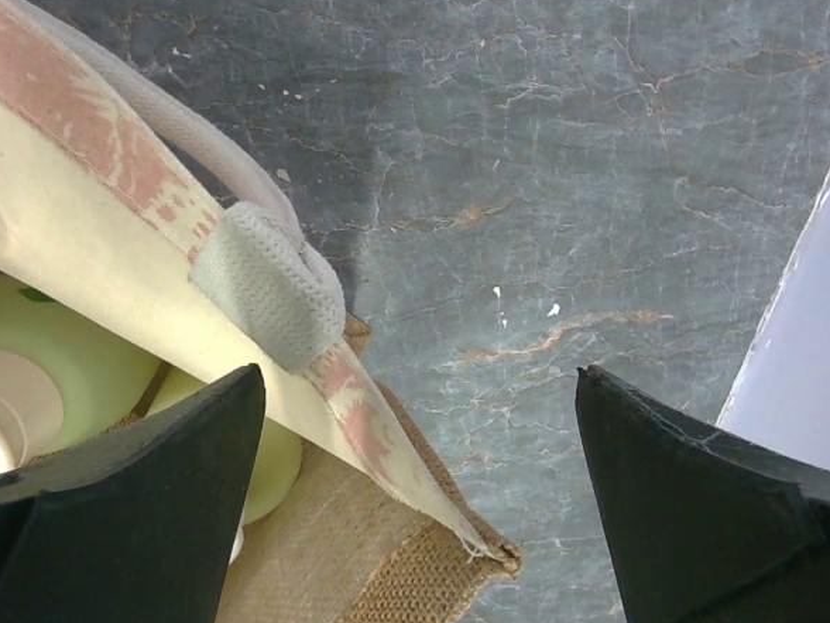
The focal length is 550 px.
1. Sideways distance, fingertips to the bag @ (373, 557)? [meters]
0.015 m to the left.
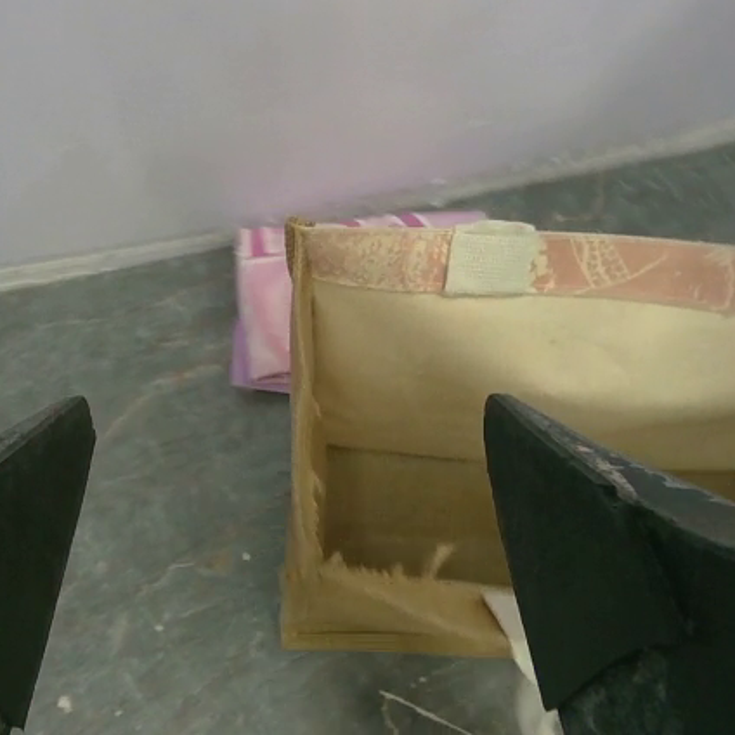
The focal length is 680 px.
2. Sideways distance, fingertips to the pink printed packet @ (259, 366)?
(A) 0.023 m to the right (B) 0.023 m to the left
(B) 0.023 m to the left
